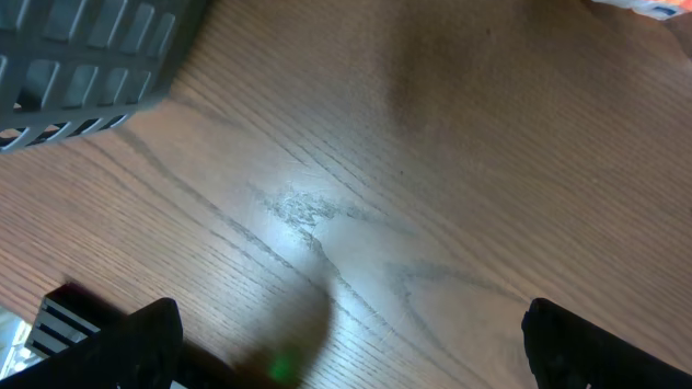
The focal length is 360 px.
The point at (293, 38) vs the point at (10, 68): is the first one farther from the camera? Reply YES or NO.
YES.
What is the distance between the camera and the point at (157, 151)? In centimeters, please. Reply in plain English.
I'd say 27 centimeters.
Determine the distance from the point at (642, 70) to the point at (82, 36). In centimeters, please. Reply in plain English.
Just about 31 centimeters.
